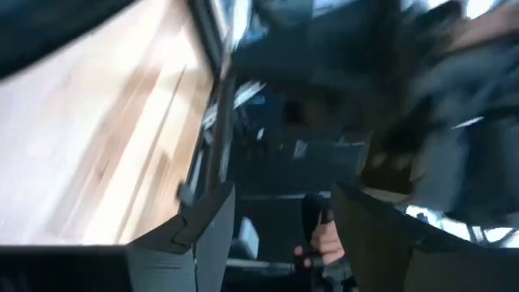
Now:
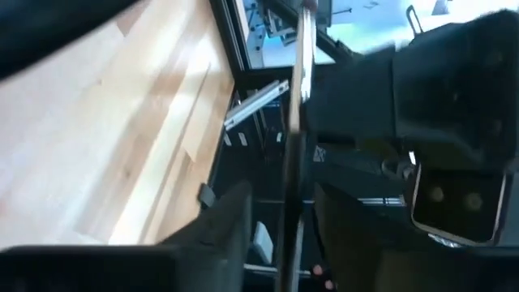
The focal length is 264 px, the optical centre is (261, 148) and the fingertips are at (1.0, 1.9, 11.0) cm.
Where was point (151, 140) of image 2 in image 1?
[125, 139]
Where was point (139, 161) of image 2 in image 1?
[112, 161]
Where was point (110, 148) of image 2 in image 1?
[81, 149]
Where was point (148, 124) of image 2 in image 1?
[122, 123]
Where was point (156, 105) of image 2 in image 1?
[131, 103]
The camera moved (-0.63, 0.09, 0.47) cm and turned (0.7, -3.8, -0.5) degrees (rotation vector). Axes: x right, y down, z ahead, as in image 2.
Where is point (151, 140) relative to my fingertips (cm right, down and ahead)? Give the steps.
Same point in image 1: (125, 139)
Lens distortion: small
Corrected for the turn = (125, 139) rotated by (-0.7, 3.8, 0.5) degrees = (147, 141)
Disparity in x = 147 - 151 = -4 px, too small to triangulate
Depth by eye: about 26.3 cm
Right of the camera = (x - centre x) * depth / focal length = (151 - 261) * 26.3 / 264 = -11.0 cm
Down from the camera = (y - centre y) * depth / focal length = (140 - 148) * 26.3 / 264 = -0.8 cm
Offset = (right, down, depth) - fingertips = (-11.0, -0.8, 26.3) - (1.0, 1.9, 11.0) = (-12.0, -2.7, 15.3) cm
Between the fingers? no
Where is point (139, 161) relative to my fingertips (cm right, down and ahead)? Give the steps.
Same point in image 1: (112, 161)
Lens distortion: small
Corrected for the turn = (112, 161) rotated by (-0.7, 3.8, 0.5) degrees = (134, 163)
Disparity in x = 134 - 139 = -5 px, too small to triangulate
Depth by eye: about 24.4 cm
Right of the camera = (x - centre x) * depth / focal length = (139 - 261) * 24.4 / 264 = -11.3 cm
Down from the camera = (y - centre y) * depth / focal length = (161 - 148) * 24.4 / 264 = 1.2 cm
Offset = (right, down, depth) - fingertips = (-11.3, 1.2, 24.4) - (1.0, 1.9, 11.0) = (-12.3, -0.7, 13.4) cm
Between the fingers? no
